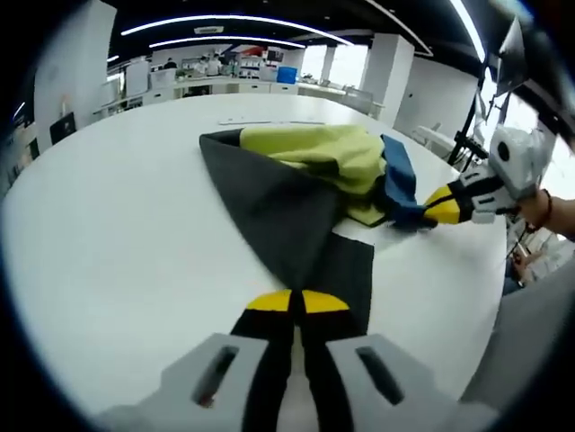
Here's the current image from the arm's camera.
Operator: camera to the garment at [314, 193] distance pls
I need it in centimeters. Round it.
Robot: Depth: 18 centimeters.
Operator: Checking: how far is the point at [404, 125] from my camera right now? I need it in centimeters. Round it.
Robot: 414 centimeters or so.
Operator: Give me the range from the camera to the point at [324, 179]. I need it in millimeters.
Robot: Approximately 193 millimeters.
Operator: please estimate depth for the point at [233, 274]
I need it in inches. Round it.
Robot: 5 inches, roughly.
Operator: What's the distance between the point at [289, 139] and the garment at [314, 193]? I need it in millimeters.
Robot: Estimated: 111 millimeters.
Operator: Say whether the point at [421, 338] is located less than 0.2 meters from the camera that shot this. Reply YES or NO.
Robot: YES
